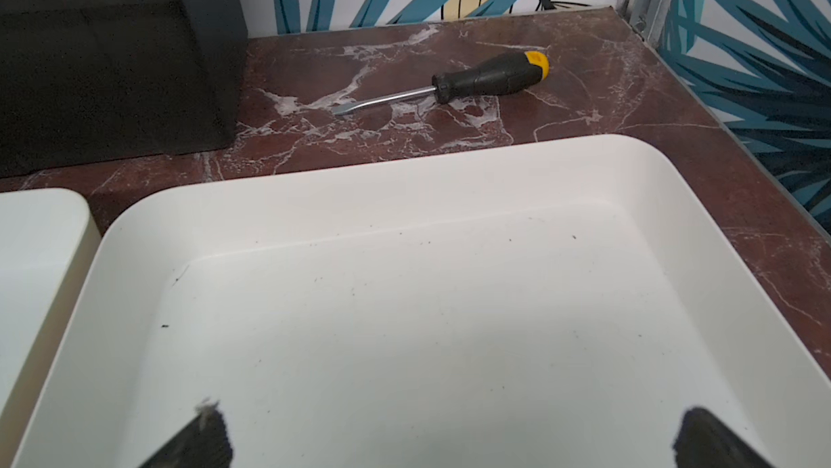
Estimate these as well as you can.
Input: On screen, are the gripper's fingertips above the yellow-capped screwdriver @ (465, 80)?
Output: No.
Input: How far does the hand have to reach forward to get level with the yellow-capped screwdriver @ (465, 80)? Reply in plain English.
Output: 265 millimeters from the fingertips.
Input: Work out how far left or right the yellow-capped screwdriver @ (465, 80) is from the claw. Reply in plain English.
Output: I'd say 8 millimeters right.
